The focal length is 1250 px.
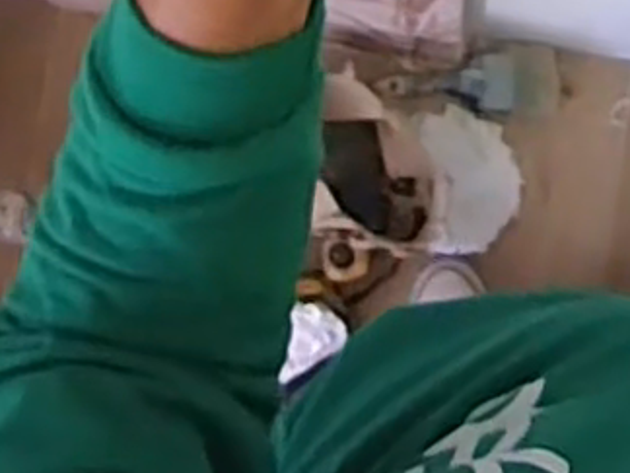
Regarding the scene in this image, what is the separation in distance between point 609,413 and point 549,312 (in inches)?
5.20

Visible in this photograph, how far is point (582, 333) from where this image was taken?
51.6 centimetres

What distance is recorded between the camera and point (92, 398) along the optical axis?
1.286ft

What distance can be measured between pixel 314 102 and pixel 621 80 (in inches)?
45.71

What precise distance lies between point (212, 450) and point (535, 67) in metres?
1.136

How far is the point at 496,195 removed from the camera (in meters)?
1.472

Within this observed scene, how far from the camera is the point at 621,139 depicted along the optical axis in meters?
1.478

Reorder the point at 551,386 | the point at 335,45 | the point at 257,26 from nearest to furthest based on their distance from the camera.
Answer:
the point at 257,26 → the point at 551,386 → the point at 335,45

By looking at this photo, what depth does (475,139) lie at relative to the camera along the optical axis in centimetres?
148.3

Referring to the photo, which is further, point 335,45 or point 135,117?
point 335,45

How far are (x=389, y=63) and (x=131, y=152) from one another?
111.2cm

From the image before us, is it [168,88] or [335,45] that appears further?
[335,45]

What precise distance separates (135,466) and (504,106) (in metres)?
1.155

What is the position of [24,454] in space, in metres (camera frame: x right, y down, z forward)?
(-0.088, 0.066, 0.385)

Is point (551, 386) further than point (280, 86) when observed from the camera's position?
Yes

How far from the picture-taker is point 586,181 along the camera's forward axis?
4.857 ft

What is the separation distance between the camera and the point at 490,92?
148.3cm

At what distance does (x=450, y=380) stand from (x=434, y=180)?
875 millimetres

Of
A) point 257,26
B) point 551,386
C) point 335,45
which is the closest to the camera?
point 257,26

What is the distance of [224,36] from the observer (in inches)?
13.40

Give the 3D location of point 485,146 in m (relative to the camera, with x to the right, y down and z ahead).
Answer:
(0.201, -0.106, 1.479)

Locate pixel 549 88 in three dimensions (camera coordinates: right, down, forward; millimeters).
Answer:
(279, -176, 1484)

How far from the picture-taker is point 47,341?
41.3 centimetres
